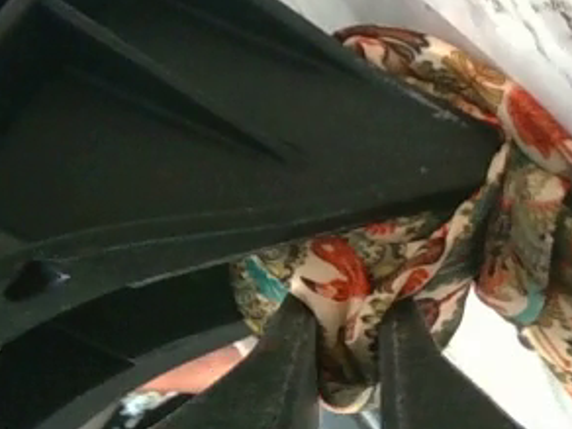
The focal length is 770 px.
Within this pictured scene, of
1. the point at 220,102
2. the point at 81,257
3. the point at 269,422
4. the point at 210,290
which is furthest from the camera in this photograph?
the point at 210,290

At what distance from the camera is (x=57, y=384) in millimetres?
158

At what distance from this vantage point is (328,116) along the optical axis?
13.6 centimetres

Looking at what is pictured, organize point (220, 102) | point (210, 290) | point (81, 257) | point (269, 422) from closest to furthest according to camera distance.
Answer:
1. point (269, 422)
2. point (81, 257)
3. point (220, 102)
4. point (210, 290)

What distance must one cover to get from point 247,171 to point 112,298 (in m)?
0.05

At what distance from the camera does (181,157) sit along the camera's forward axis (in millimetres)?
130

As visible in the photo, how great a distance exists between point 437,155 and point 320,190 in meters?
0.02

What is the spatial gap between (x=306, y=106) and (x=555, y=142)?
4.4 cm

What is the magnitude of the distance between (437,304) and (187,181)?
2.07 inches

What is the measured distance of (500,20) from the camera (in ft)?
0.41

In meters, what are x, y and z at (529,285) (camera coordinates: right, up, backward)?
(0.047, -0.014, -0.145)

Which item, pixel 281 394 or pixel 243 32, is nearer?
pixel 281 394

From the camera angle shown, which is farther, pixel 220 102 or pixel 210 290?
pixel 210 290

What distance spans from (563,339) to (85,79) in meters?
0.10

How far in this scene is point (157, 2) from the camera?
0.14 m

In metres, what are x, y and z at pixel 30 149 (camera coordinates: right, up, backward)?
(-0.040, 0.010, -0.128)

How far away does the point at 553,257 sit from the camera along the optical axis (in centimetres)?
13.6

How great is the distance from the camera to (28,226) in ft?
0.40

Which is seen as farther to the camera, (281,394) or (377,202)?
(377,202)

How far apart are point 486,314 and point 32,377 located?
0.11 meters

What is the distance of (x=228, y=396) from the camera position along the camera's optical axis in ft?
0.31

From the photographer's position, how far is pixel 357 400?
135 millimetres

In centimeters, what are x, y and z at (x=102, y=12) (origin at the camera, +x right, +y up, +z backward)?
(-3.2, 3.5, -13.9)
